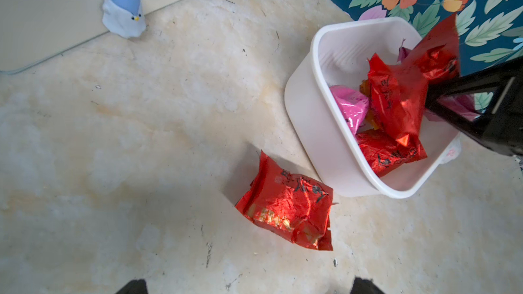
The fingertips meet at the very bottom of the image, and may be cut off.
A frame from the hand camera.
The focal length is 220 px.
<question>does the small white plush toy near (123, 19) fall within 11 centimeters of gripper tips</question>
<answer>no</answer>
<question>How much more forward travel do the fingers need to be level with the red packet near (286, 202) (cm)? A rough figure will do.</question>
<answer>approx. 8 centimeters</answer>
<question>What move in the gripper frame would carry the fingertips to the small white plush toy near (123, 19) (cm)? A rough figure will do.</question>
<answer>left by 9 centimeters, up by 11 centimeters, forward by 12 centimeters</answer>
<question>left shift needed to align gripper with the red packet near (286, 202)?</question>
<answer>no</answer>
